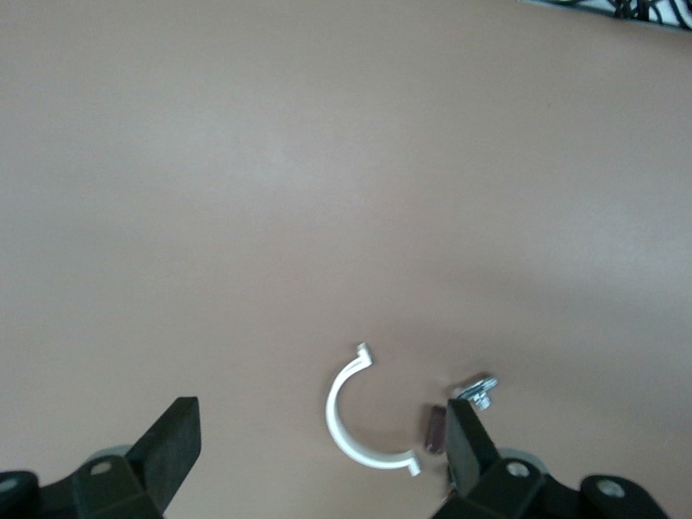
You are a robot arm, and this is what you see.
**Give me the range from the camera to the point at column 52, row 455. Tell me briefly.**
67 cm from the camera.

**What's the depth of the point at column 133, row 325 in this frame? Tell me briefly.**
Roughly 63 cm.

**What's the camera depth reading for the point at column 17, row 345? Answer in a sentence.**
That's 66 cm.

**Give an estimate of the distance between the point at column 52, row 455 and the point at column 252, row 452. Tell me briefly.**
Roughly 34 cm.

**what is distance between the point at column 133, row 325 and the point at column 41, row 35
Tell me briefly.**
About 44 cm apart.

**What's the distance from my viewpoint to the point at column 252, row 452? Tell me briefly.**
Roughly 64 cm from the viewpoint.

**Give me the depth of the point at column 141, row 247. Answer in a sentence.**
It's about 62 cm away.

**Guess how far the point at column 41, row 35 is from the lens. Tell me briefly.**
Approximately 60 cm.

